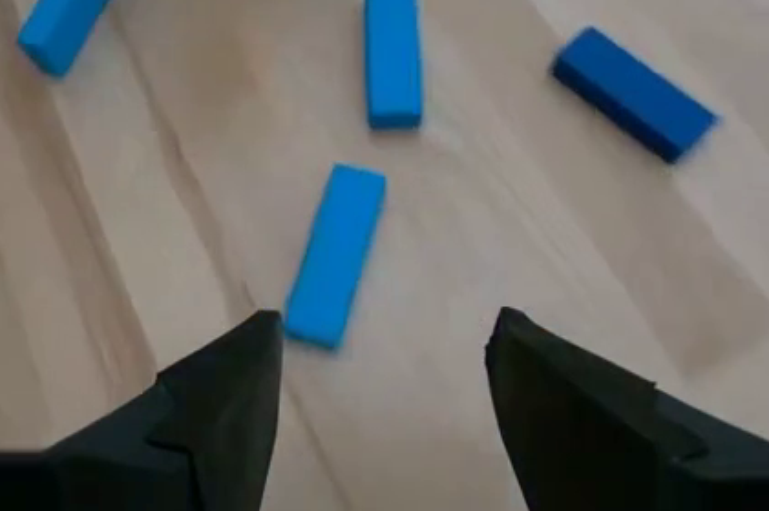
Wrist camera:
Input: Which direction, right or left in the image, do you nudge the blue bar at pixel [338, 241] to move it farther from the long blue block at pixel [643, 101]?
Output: left
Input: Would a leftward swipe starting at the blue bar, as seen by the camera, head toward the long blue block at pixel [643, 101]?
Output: no
